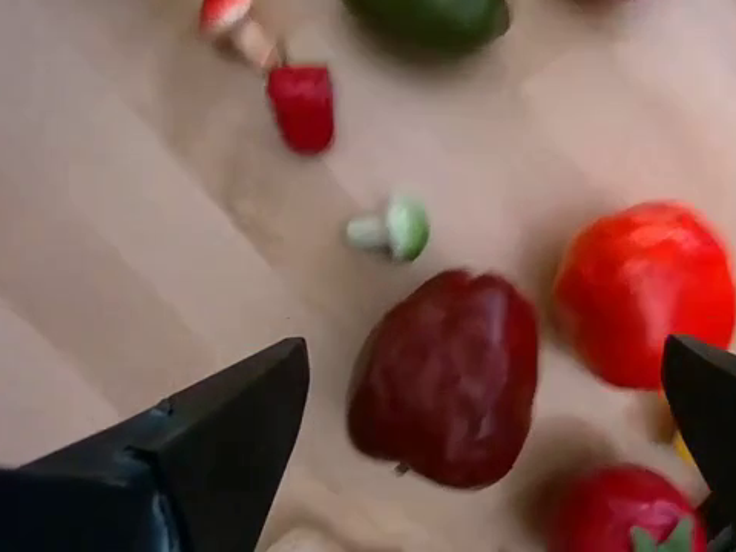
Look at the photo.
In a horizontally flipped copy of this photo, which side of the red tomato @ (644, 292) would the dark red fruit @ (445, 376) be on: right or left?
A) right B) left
A)
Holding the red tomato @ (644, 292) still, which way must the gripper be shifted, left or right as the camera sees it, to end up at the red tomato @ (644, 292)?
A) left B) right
B)
